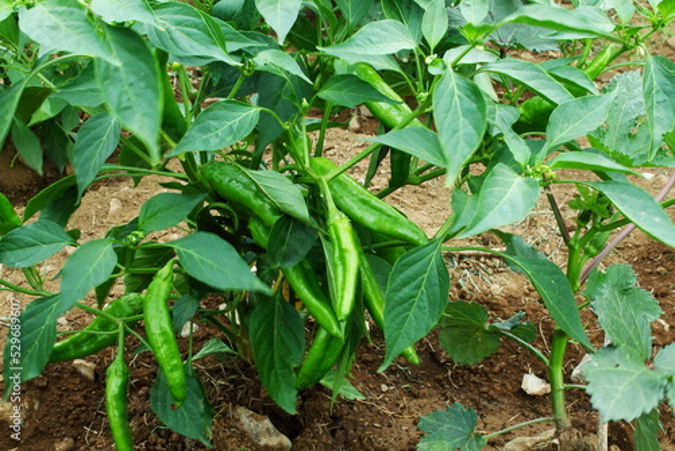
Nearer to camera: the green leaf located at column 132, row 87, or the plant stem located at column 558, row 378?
The green leaf
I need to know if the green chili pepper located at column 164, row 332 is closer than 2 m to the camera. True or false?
True
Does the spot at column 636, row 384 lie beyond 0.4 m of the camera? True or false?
True
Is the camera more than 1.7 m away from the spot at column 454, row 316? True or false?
False
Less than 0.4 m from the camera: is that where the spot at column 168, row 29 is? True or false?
False
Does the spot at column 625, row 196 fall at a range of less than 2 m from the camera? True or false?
True
